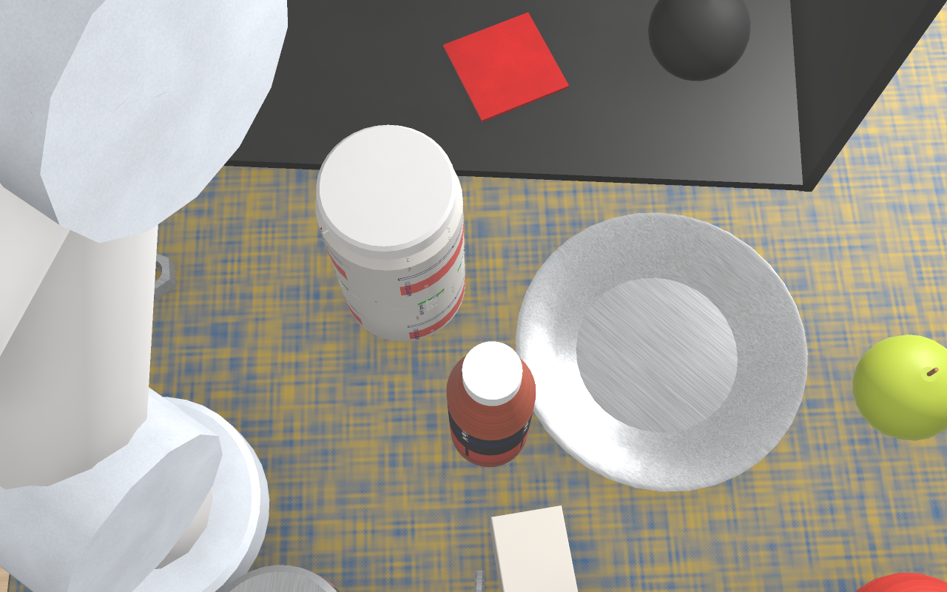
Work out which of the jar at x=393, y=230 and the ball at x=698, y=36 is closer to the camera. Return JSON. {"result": "jar"}
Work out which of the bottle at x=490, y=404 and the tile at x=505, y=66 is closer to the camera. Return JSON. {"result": "bottle"}
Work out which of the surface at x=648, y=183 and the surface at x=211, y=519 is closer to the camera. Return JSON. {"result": "surface at x=211, y=519"}
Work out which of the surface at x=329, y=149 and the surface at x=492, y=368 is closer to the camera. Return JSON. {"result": "surface at x=492, y=368"}
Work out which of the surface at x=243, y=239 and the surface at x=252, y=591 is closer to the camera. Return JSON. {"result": "surface at x=252, y=591"}
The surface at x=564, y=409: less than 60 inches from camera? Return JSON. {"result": true}
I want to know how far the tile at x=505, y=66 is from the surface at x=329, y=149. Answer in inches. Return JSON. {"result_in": 5}
